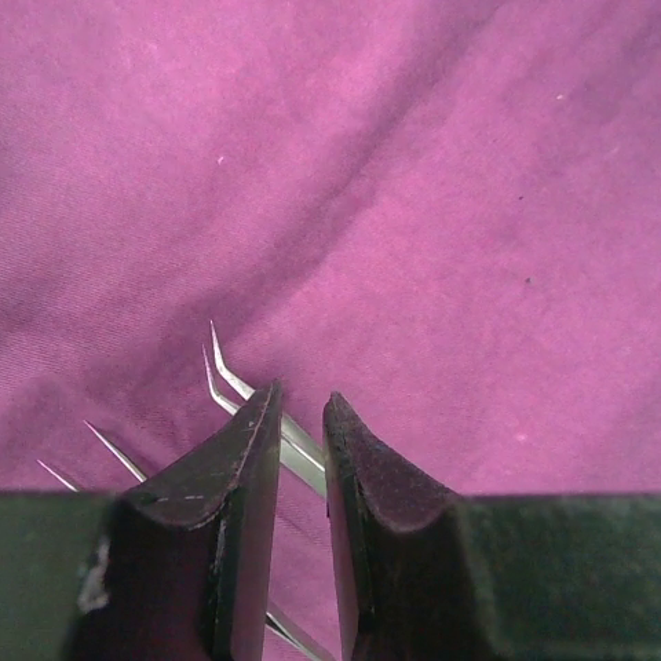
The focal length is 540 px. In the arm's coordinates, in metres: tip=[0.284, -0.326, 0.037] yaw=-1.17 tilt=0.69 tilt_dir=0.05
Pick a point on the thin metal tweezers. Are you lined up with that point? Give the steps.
Thin metal tweezers: pixel (299, 450)
Where the gripper would land, going straight down: (283, 380)
Offset right in the image ~ 0.005 m
Offset up in the image ~ -0.022 m
Image right, in the arm's axes = (cos(yaw), sin(yaw)) = (cos(-1.17), sin(-1.17)) = (0.390, -0.921)
Image up, in the arm's axes = (-sin(yaw), cos(yaw)) = (0.921, 0.390)
Move = offset right * image right + offset up * image up = 0.005 * (0.390, -0.921) + (-0.022) * (0.921, 0.390) = (-0.018, -0.013) m
Goal = tip + move = (0.284, -0.326) + (-0.018, -0.013) = (0.266, -0.339) m
Distance to move = sqrt((-0.018)**2 + (-0.013)**2) = 0.022 m
Lined up (within 0.02 m)? 0.022 >= 0.02, so no
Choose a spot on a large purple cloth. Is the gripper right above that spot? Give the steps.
Large purple cloth: pixel (468, 216)
Where the gripper would land, going straight down: (283, 380)
Offset right in the image ~ 0.060 m
Offset up in the image ~ 0.050 m
Image right, in the arm's axes = (cos(yaw), sin(yaw)) = (cos(-1.17), sin(-1.17)) = (0.390, -0.921)
Image up, in the arm's axes = (-sin(yaw), cos(yaw)) = (0.921, 0.390)
Move = offset right * image right + offset up * image up = 0.060 * (0.390, -0.921) + 0.050 * (0.921, 0.390) = (0.069, -0.036) m
Goal = tip + move = (0.284, -0.326) + (0.069, -0.036) = (0.353, -0.362) m
Distance to move = sqrt(0.069**2 + (-0.036)**2) = 0.078 m
Lined up (within 0.02 m)? 0.078 >= 0.02, so no
